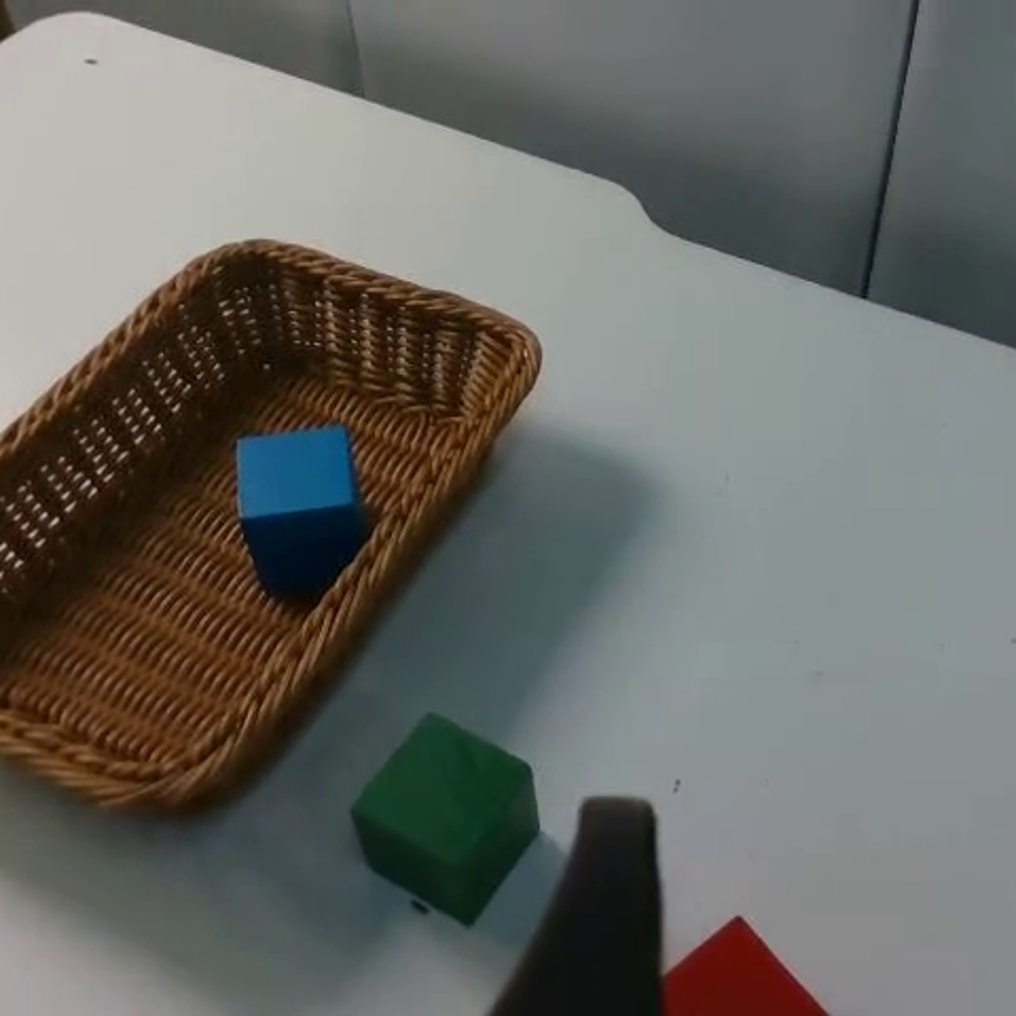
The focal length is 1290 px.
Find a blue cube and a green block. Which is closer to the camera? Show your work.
Blue cube: at (299, 506), depth ≈ 54.8 cm
Green block: at (445, 820), depth ≈ 46.6 cm
Depths: 46.6 < 54.8
Closer to the camera: green block
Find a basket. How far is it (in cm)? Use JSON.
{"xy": [83, 623], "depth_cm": 58.0}
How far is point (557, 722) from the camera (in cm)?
55.1
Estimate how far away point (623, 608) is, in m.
0.590
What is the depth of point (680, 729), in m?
0.548
